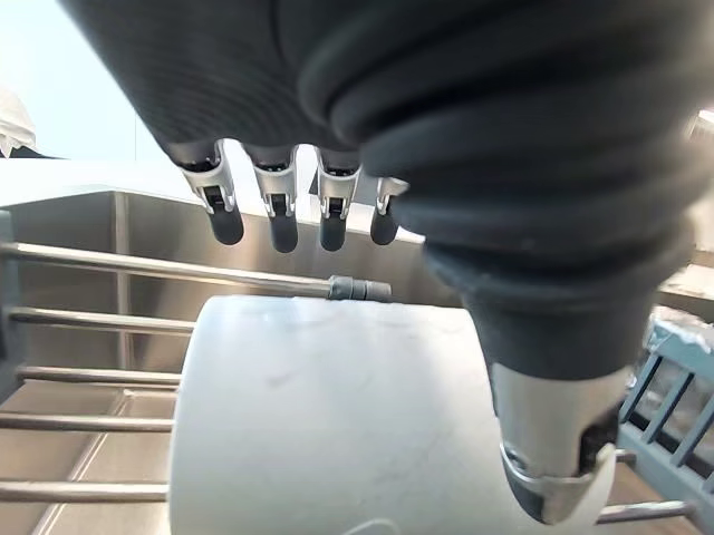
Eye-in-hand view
The spot at (636, 507) is at a depth of 5.7 inches.
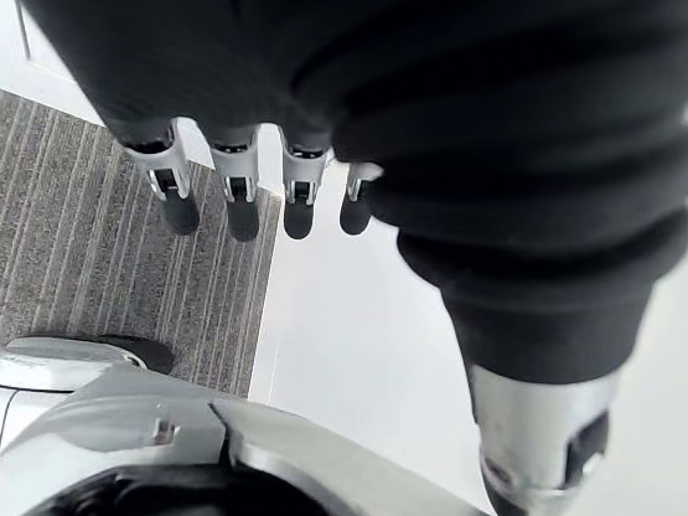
The spot at (141, 248) is at a depth of 21.1 inches.
